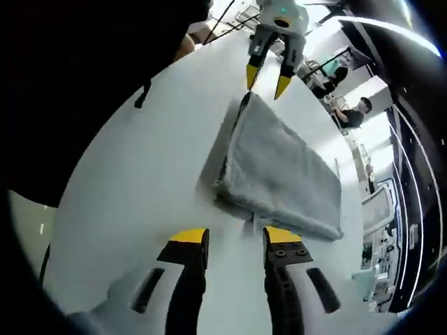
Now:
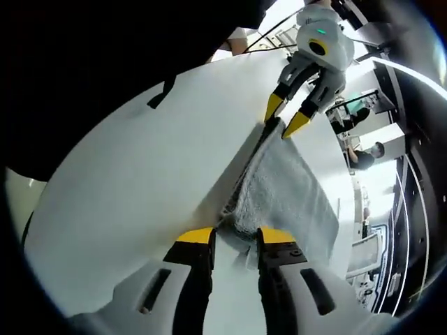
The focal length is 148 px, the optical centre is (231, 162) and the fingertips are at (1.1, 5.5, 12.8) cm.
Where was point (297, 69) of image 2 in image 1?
[263, 40]
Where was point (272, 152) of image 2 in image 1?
[252, 123]
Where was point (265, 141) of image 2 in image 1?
[241, 114]
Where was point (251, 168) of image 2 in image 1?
[233, 140]
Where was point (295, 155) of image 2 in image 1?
[276, 122]
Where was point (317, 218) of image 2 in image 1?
[315, 180]
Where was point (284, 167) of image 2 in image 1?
[268, 135]
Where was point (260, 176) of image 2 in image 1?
[245, 147]
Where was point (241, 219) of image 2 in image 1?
[233, 185]
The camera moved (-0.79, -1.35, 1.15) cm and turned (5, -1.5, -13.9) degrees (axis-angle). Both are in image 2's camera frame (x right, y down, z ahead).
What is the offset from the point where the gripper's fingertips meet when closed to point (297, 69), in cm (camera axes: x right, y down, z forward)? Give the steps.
In image 1: (263, 40)
Lens distortion: too large to triangulate
Depth by eye ≈ 16.8 cm
Right of the camera ≈ 9.6 cm
Down from the camera ≈ -13.6 cm
Offset = (right, down, depth) − fingertips = (9.6, -13.6, 16.8) − (1.1, 5.5, 12.8) = (8.5, -19.1, 4.0) cm
Between the fingers? no
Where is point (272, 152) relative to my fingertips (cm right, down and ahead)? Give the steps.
In image 1: (252, 123)
Lens distortion: small
Corrected for the turn = (252, 123) rotated by (-5, 1.5, 13.9) degrees = (263, 143)
Shift in x = 263 − 272 = -9 px, too small to triangulate
Depth by eye ≈ 18.7 cm
Right of the camera = (x − centre x) × depth / focal length = (272 − 231) × 18.7 / 148 = 5.2 cm
Down from the camera = (y − centre y) × depth / focal length = (152 − 162) × 18.7 / 148 = -1.3 cm
Offset = (right, down, depth) − fingertips = (5.2, -1.3, 18.7) − (1.1, 5.5, 12.8) = (4.1, -6.8, 5.9) cm
Between the fingers? no
